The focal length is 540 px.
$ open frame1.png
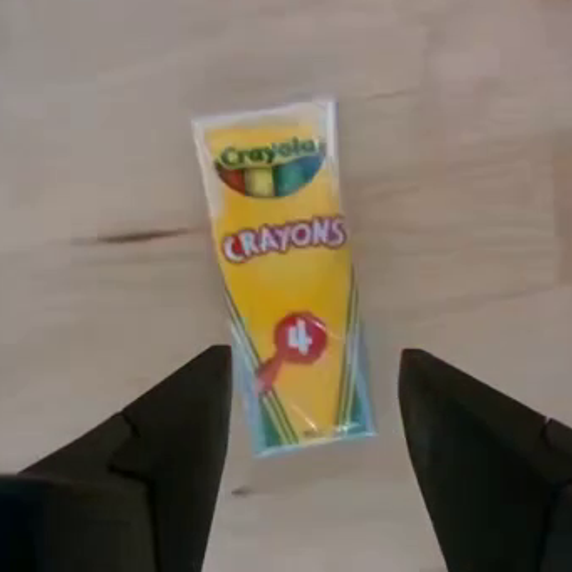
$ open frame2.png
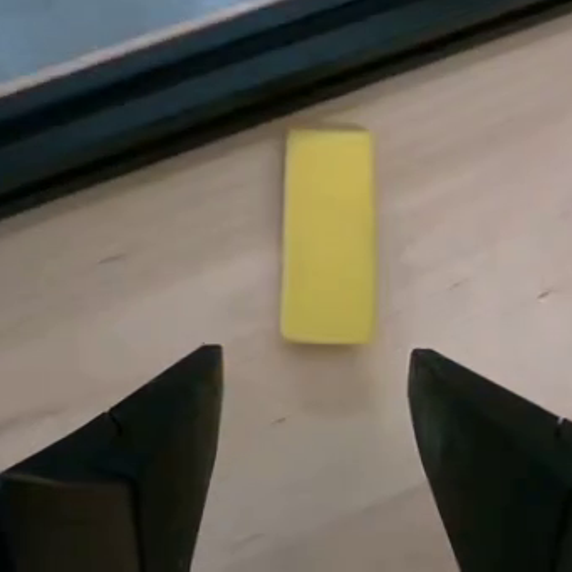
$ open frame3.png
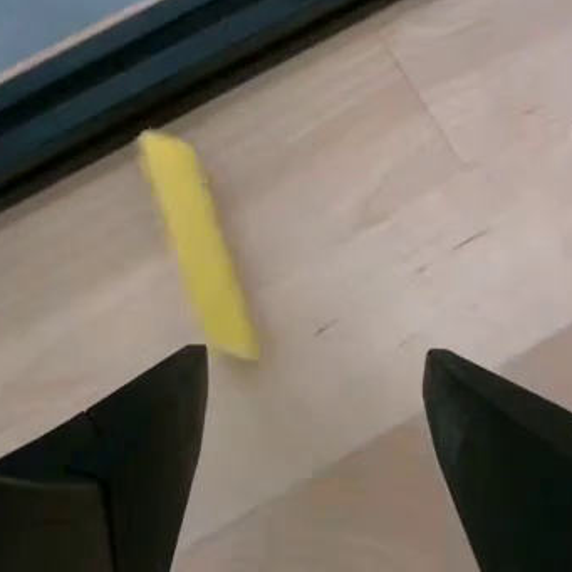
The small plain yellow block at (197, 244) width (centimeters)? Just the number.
1.3
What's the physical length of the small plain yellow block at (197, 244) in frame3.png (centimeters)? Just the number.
6.3
